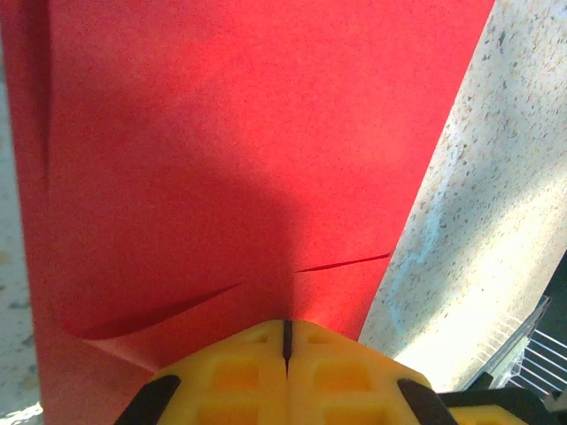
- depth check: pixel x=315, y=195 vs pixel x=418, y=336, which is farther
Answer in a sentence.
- The more distant is pixel x=418, y=336.
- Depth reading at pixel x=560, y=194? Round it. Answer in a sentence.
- The depth is 27 centimeters.
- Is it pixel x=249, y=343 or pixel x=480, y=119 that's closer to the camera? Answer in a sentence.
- Pixel x=249, y=343 is closer.
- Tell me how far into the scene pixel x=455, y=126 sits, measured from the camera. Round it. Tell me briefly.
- Somewhere near 11 centimeters.
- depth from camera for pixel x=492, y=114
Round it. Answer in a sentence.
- I'd say 13 centimeters.
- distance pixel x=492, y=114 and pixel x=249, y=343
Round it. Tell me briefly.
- Approximately 12 centimeters.
